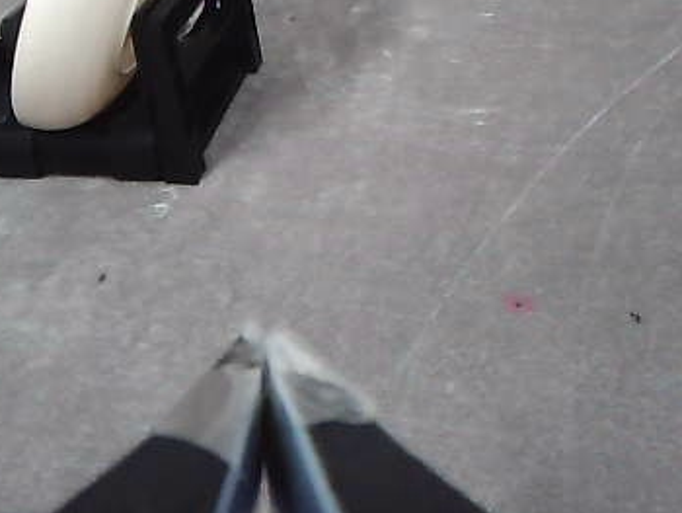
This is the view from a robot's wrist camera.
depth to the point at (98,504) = 8.2 cm
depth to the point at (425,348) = 30.1 cm
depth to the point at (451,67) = 44.9 cm
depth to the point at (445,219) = 35.3 cm
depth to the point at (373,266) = 33.6 cm
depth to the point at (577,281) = 31.8 cm
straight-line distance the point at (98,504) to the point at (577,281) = 25.9 cm
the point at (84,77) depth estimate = 34.3 cm
